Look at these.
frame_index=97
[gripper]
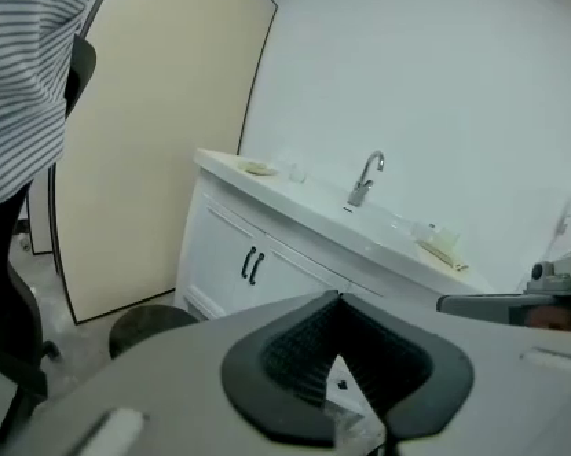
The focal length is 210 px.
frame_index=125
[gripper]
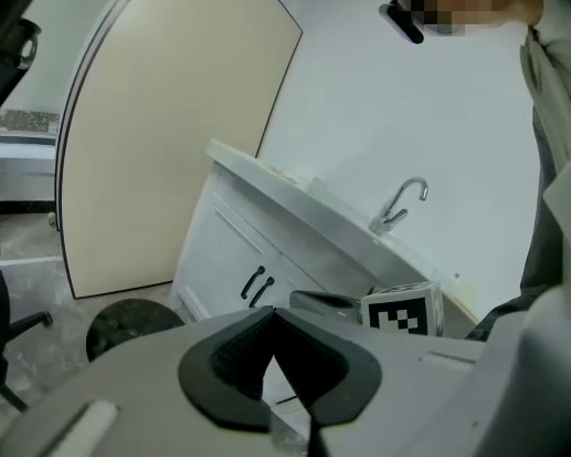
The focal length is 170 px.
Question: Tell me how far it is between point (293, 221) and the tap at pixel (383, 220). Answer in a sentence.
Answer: Taking depth into account, point (293, 221) and the tap at pixel (383, 220) are 0.411 meters apart.

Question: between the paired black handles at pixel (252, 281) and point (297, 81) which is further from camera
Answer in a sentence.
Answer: Seen from the camera, of the paired black handles at pixel (252, 281) and point (297, 81) the further one is point (297, 81).

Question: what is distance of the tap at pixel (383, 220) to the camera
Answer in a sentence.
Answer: The distance from the camera to the tap at pixel (383, 220) is 0.567 meters.

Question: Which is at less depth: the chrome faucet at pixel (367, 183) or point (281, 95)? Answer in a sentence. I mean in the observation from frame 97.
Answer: Comparing the chrome faucet at pixel (367, 183) and point (281, 95), the smaller distance from the camera belongs to the chrome faucet at pixel (367, 183).

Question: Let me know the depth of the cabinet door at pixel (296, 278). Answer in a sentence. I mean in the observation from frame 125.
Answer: From where the picture was taken, the cabinet door at pixel (296, 278) is about 0.345 meters away.

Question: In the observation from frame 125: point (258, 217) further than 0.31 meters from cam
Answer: yes

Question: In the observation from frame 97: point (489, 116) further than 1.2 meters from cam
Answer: no

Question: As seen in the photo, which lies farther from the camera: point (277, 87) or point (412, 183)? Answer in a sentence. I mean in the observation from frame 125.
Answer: As for point (277, 87) and point (412, 183), the farther away is point (277, 87).

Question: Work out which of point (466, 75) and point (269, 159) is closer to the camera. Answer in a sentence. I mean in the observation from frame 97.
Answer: In the comparison between point (466, 75) and point (269, 159), the closer to the camera is point (466, 75).

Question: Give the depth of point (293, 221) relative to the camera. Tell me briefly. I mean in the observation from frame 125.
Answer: The camera sees point (293, 221) at a depth of 0.337 meters.

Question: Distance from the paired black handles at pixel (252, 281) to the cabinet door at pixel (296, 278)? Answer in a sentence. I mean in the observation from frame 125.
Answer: Between the cabinet door at pixel (296, 278) and the paired black handles at pixel (252, 281), the distance is 0.120 meters.

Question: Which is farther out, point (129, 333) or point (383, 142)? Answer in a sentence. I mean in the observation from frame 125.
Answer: Between point (129, 333) and point (383, 142), the more distant from the lens is point (383, 142).

